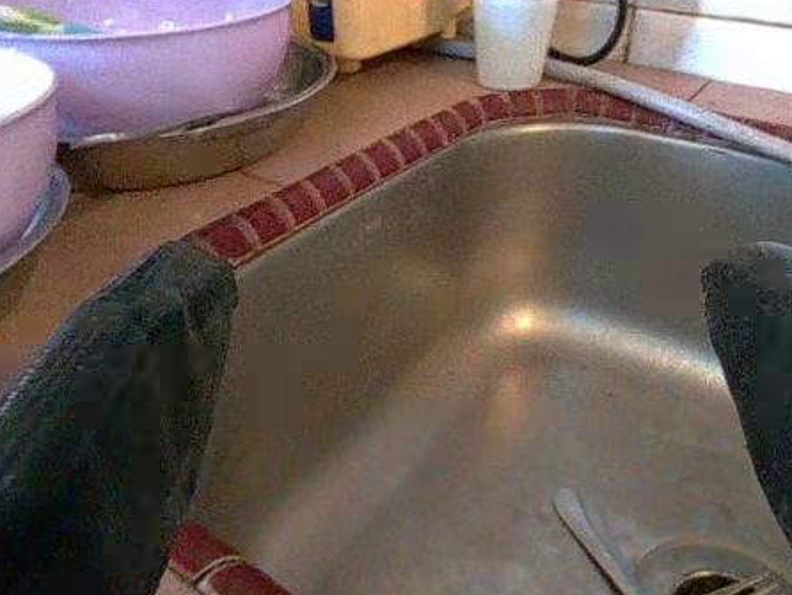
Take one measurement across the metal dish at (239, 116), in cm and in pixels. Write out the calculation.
Physical size ≈ 11.6 cm
Edge pixels: (83, 187), (334, 74)
Size in pixels = √((334 - 83)² + (187 - 74)²) = 275 px
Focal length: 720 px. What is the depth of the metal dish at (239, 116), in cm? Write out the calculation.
Distance = focal length × physical size / size in pixels = 720 × 11.6 / 275 = 30.4 cm
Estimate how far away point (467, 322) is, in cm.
40.9
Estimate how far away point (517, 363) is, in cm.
41.5
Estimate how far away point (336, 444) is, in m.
0.332
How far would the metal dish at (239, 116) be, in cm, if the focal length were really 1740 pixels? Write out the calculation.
Distance = focal length × physical size / size in pixels = 1740 × 11.6 / 275 = 73.4 cm
